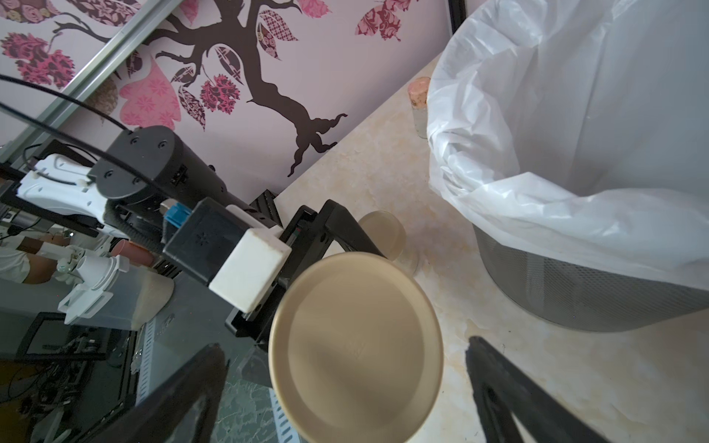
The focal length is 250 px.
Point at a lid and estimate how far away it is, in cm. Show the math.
Position in the image: (356, 345)
Edge pixels: (269, 347), (442, 347)
Size in the image = 442 - 269 = 173 px
Actual size ≈ 7.9 cm
Depth = focal length · actual size / size in the image = 250 · 7.9 / 173 = 11.4 cm
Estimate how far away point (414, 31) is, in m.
0.692
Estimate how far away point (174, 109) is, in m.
0.571
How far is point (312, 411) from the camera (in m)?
0.108
